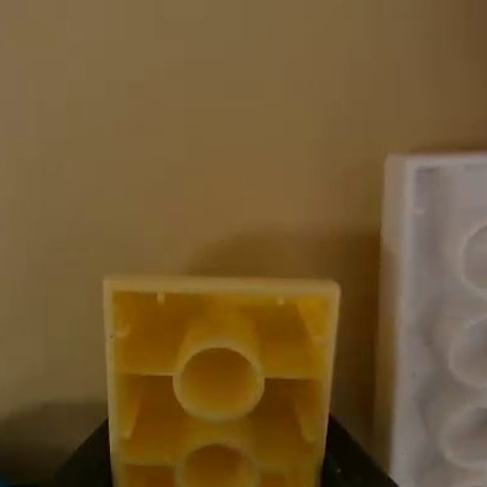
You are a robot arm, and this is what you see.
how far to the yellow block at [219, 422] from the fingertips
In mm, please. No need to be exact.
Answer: 24 mm.
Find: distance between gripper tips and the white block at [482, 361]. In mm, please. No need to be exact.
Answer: 51 mm.
